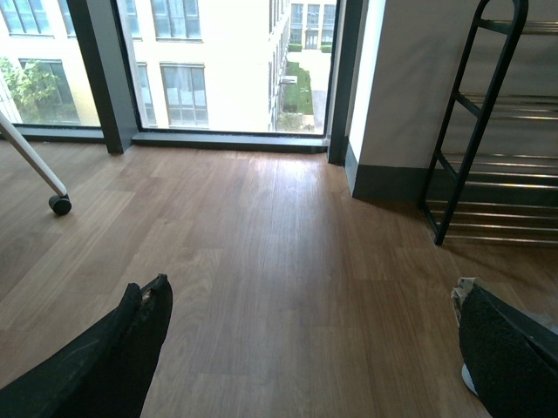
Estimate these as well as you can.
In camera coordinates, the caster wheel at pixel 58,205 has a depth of 0.99 meters.
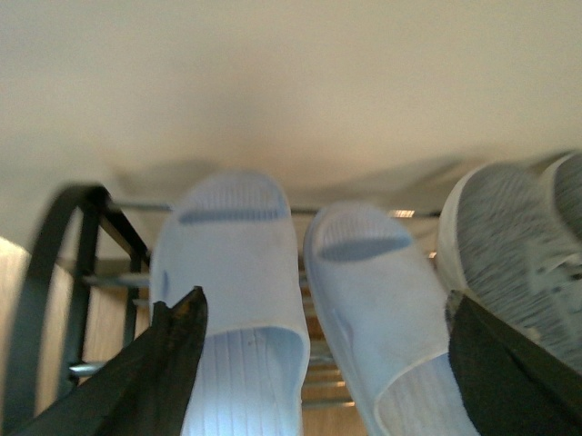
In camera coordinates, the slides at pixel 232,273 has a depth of 0.20 meters.
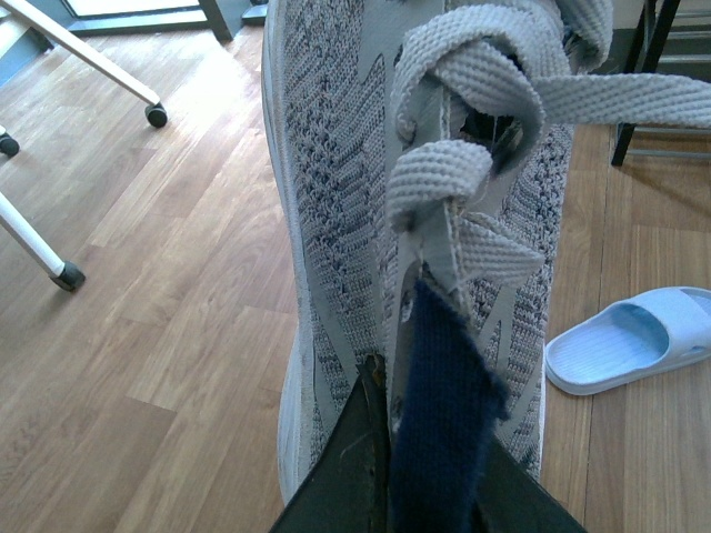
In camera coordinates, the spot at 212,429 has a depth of 0.67 meters.
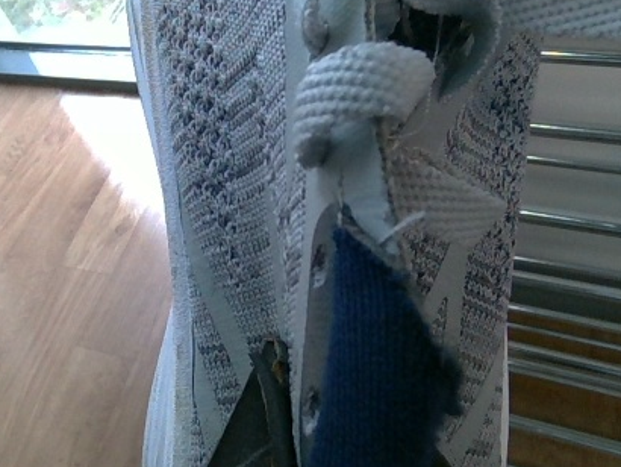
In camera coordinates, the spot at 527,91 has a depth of 0.10 meters.
